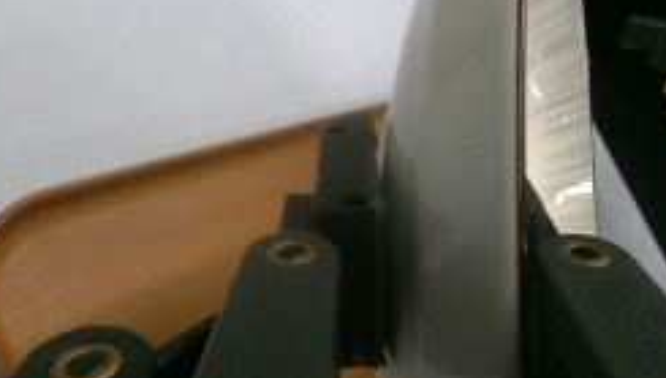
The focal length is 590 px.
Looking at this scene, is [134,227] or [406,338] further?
[134,227]

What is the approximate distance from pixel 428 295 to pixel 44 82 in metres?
0.19

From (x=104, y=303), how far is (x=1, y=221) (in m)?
0.04

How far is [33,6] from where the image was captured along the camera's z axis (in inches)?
9.06

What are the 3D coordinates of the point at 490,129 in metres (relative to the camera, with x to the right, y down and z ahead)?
(0.021, -0.008, 0.078)

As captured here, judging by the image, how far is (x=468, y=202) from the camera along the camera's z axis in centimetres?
7.9

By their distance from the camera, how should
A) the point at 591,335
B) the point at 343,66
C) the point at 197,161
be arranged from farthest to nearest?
the point at 343,66, the point at 197,161, the point at 591,335

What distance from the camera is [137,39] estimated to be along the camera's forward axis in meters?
0.26

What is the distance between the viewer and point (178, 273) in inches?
8.90

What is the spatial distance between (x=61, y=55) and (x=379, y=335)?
0.636ft

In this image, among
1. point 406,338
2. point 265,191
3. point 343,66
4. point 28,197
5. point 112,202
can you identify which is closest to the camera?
point 406,338

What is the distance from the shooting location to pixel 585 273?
7.2 centimetres

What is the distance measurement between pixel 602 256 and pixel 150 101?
0.690 feet

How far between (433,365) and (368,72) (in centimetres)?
29.9

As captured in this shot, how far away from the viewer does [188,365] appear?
0.07 metres

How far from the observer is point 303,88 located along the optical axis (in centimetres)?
31.6

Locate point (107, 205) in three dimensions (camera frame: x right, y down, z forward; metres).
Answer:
(-0.081, 0.006, 0.218)

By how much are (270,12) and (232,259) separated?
5.79 inches

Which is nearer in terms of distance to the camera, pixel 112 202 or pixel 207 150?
pixel 112 202

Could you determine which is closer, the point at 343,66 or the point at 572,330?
the point at 572,330

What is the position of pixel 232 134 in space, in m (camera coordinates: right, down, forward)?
(-0.045, -0.025, 0.272)

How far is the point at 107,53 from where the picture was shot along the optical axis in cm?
24.4

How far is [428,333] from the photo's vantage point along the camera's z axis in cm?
8.0
